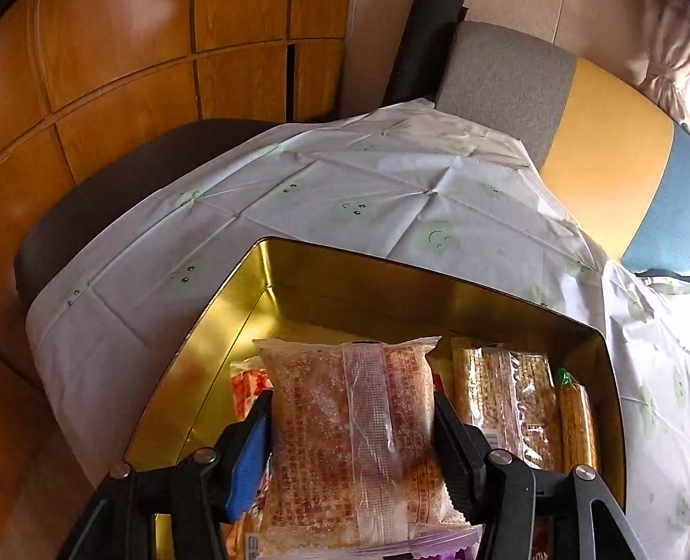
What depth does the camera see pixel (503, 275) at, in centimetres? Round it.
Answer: 28 cm
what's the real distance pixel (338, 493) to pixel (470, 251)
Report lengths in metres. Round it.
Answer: 0.27 m
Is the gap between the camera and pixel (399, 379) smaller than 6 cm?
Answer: nope
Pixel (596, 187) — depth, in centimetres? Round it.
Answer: 65 cm
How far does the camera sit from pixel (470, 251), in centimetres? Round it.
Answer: 30 cm
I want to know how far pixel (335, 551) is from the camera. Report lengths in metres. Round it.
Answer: 0.07 m
